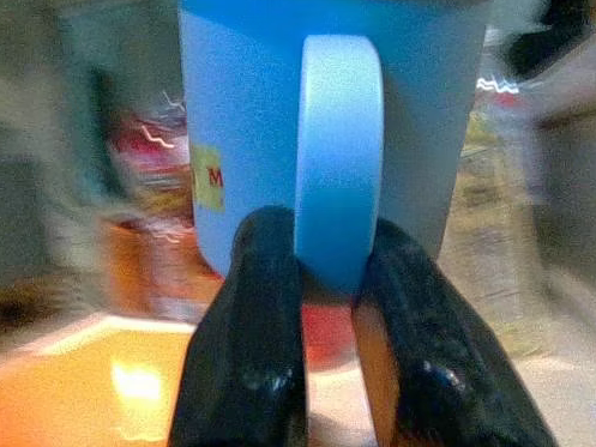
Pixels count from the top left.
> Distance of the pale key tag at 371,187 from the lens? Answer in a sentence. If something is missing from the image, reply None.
None
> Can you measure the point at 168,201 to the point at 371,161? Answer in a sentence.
The vector from the point at 168,201 to the point at 371,161 has a length of 46.9 centimeters.
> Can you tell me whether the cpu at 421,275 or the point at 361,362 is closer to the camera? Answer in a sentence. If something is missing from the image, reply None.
None
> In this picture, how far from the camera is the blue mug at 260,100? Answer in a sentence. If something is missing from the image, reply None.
The blue mug at 260,100 lies at roughly 9.9 centimeters from the camera.
